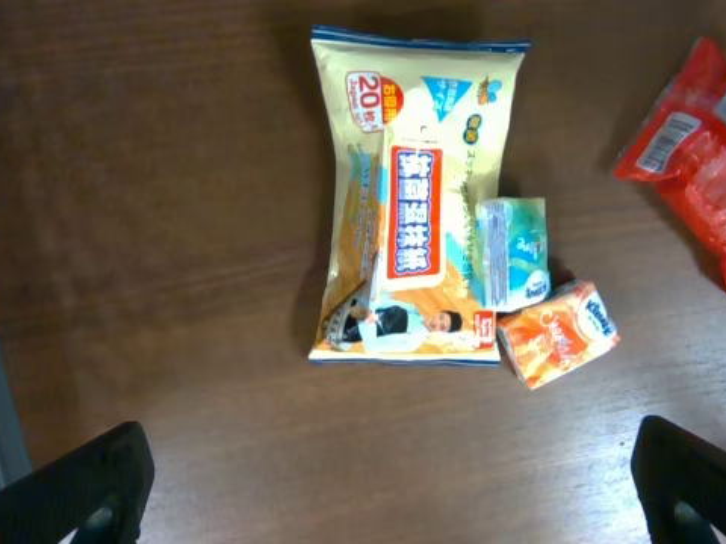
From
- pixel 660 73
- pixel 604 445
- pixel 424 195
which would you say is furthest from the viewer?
pixel 604 445

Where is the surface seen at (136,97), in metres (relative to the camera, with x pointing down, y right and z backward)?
(-0.118, -0.152, -0.342)

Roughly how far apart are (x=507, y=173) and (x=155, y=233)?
254mm

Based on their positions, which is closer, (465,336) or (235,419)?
(465,336)

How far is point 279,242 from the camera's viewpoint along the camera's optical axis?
1.161ft

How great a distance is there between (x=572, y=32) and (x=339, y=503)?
15.35 inches

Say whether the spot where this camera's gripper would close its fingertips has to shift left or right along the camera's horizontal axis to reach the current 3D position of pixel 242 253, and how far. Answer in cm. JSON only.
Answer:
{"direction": "left", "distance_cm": 9.0}

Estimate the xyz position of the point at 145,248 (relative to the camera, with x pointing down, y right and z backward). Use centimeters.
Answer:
(-1.6, -15.0, -35.2)

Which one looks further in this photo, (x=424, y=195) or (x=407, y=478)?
(x=407, y=478)

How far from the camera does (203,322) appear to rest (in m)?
0.358

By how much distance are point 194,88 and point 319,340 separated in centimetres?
19.2

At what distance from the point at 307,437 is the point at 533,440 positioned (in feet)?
0.571

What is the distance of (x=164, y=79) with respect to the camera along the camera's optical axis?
0.341 meters

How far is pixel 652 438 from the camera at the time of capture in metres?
0.086

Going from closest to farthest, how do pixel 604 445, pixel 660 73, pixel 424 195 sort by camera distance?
1. pixel 424 195
2. pixel 660 73
3. pixel 604 445

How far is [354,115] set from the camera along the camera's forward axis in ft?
0.987

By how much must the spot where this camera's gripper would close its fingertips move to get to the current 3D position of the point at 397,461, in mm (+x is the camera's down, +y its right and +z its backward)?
(111, 21, -277)

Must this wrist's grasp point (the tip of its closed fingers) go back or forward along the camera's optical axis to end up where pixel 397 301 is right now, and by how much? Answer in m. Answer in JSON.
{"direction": "forward", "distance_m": 0.226}

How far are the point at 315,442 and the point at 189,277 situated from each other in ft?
0.496

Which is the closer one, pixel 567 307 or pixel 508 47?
pixel 508 47

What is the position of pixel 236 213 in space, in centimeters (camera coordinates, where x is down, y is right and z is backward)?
(-4.1, -8.8, -35.1)

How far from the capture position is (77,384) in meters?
0.360

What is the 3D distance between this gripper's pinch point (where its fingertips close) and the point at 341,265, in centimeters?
24.2

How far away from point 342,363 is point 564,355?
0.160 metres

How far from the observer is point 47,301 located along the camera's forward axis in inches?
13.93

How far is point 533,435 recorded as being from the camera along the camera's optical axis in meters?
0.374

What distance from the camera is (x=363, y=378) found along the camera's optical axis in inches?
14.39
